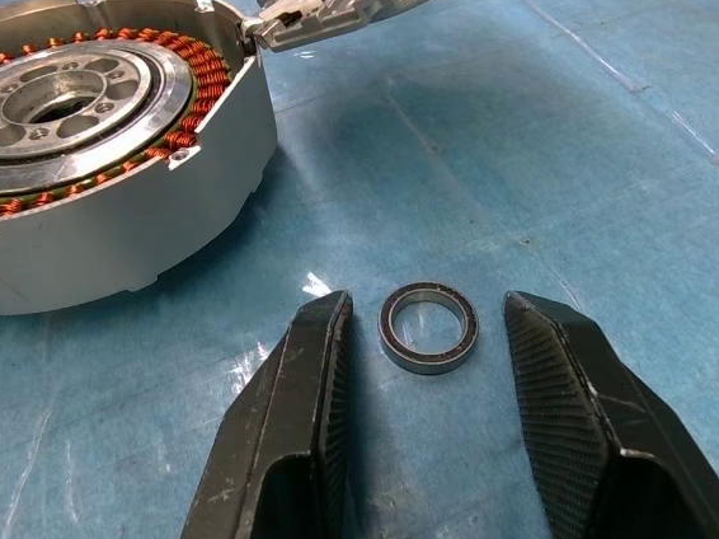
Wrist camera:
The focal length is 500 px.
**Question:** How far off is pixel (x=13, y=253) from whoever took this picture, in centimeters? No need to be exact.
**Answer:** 9 cm.

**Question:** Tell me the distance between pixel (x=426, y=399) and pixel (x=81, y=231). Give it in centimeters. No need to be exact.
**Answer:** 7 cm.

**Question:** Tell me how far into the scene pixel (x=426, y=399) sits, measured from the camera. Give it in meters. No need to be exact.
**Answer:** 0.09 m.

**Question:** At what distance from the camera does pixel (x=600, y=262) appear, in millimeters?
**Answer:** 112 mm.

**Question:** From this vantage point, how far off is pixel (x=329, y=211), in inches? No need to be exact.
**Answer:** 5 in.

